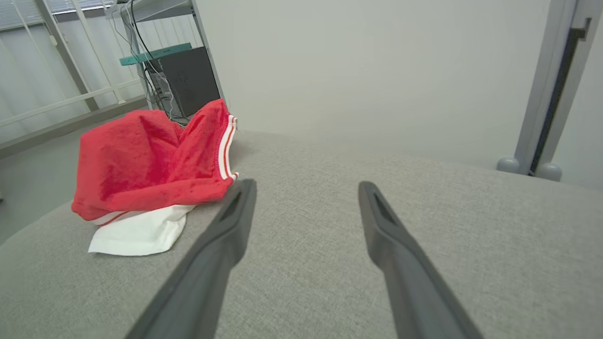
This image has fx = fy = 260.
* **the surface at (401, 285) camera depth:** 6.6 cm
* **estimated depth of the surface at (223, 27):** 86.8 cm
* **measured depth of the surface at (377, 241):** 8.1 cm
